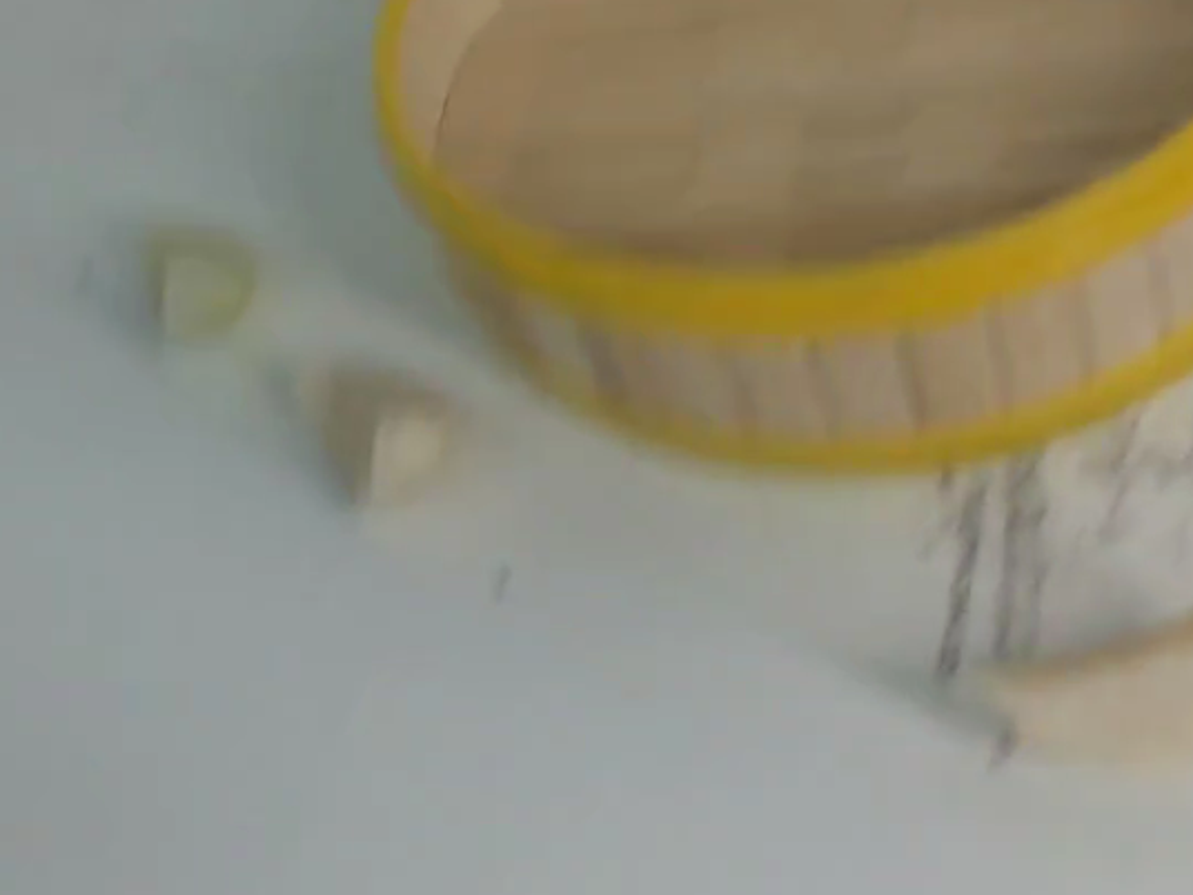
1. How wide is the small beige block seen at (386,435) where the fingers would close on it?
Around 3.3 cm across.
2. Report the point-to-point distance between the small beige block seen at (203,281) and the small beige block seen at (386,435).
Roughly 9.0 cm.
